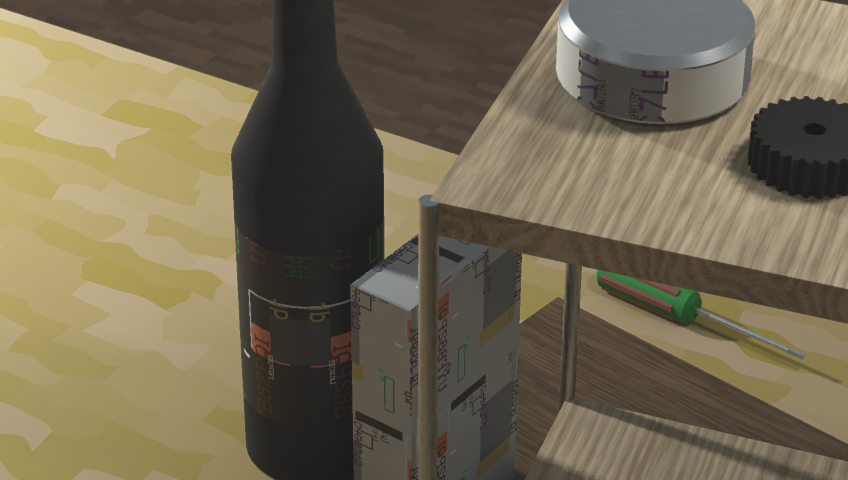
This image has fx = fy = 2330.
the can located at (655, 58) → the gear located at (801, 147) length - 7.3 cm.
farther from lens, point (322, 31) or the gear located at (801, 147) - Point (322, 31).
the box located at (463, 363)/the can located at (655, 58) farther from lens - The box.
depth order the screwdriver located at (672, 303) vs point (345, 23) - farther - Point (345, 23).
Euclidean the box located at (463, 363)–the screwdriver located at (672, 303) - 23.5 cm.
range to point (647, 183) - 95.9 cm.
